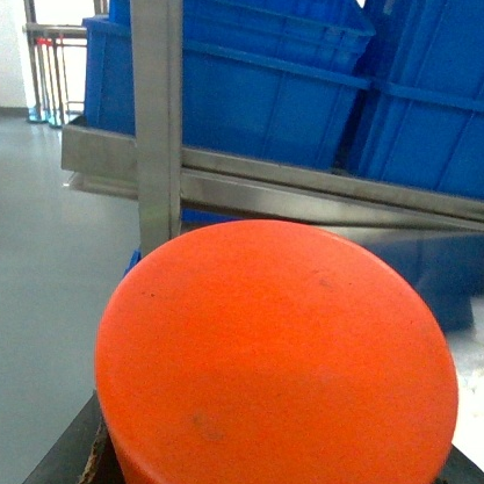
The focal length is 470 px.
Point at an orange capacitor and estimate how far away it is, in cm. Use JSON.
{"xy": [277, 378], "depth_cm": 6.0}
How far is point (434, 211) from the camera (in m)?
0.779
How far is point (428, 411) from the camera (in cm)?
6.0
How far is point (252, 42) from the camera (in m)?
0.740
